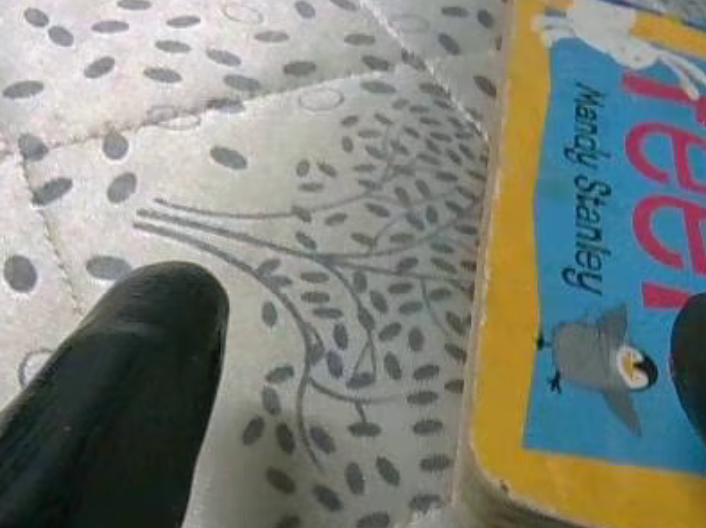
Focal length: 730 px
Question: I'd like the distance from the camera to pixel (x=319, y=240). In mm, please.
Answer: 149 millimetres

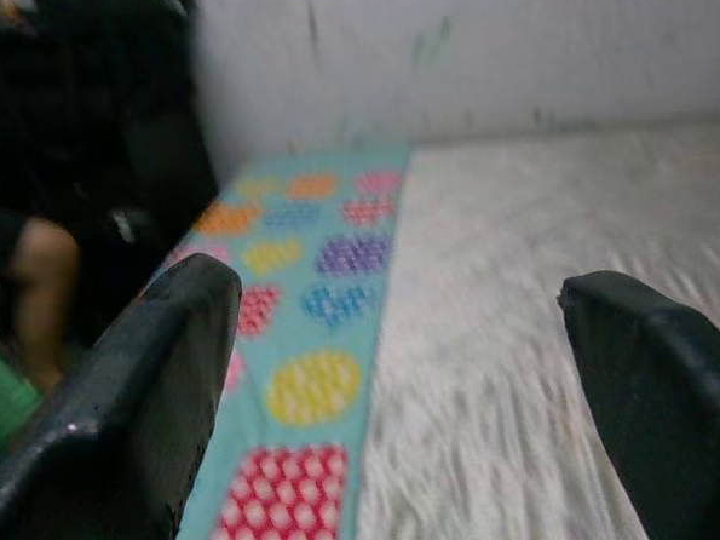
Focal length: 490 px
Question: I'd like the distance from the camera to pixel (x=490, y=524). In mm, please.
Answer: 492 millimetres

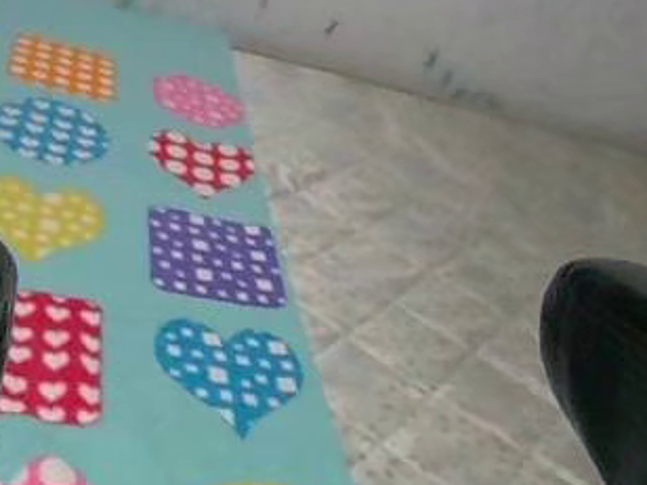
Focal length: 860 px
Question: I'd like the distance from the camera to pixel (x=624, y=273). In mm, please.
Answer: 99 millimetres

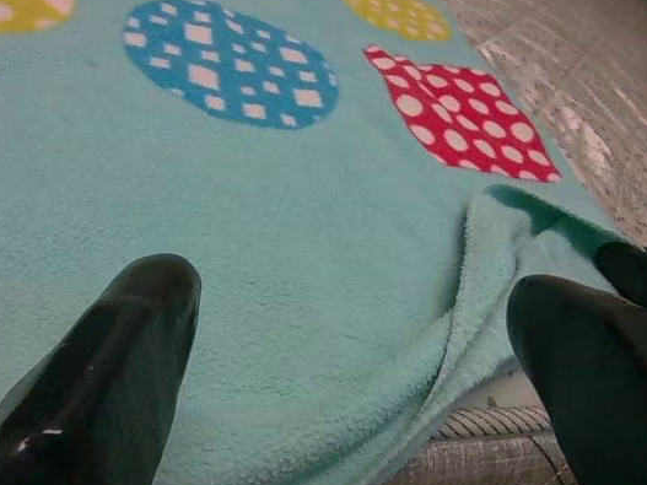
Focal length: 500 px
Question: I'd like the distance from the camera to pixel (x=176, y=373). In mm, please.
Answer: 87 millimetres

